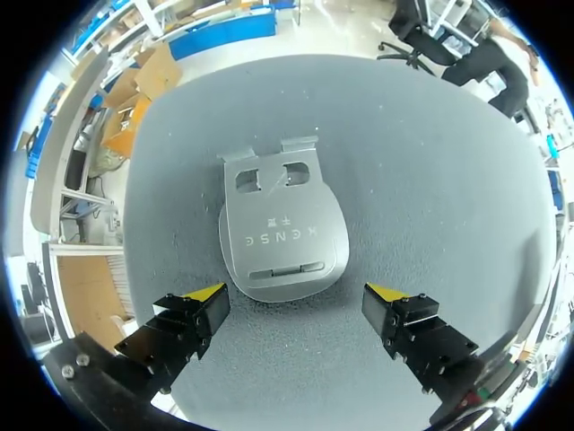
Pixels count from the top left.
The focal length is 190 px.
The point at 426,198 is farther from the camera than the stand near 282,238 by 0.029 m.
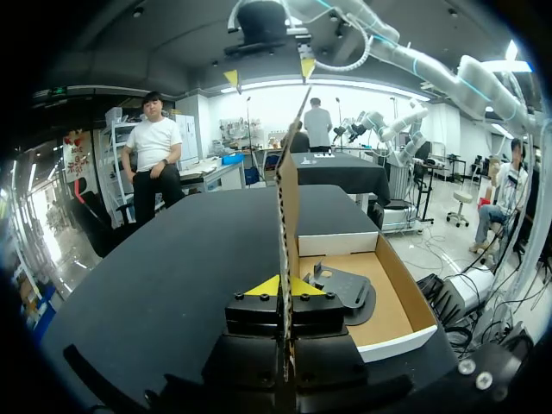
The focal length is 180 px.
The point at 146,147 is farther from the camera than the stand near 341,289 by 0.884 m.
